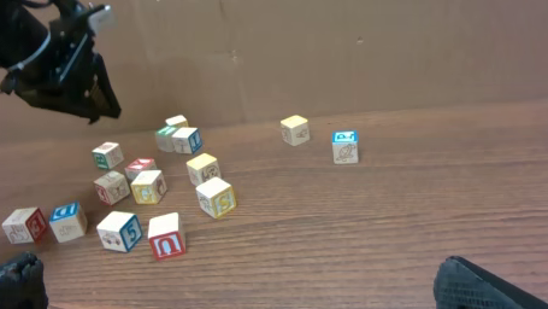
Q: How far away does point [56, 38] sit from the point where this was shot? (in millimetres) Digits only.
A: 375
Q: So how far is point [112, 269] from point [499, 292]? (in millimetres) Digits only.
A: 377
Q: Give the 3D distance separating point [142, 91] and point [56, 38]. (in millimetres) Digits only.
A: 287
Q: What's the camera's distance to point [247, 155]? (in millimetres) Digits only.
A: 555
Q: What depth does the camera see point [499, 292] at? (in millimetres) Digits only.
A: 77
